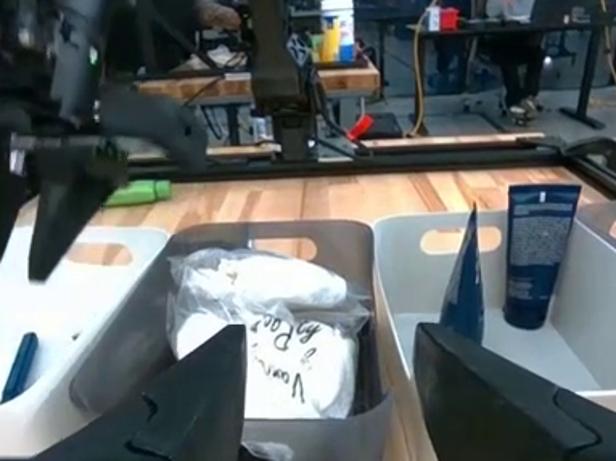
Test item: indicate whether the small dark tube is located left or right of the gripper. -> right
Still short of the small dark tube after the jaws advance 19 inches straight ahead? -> no
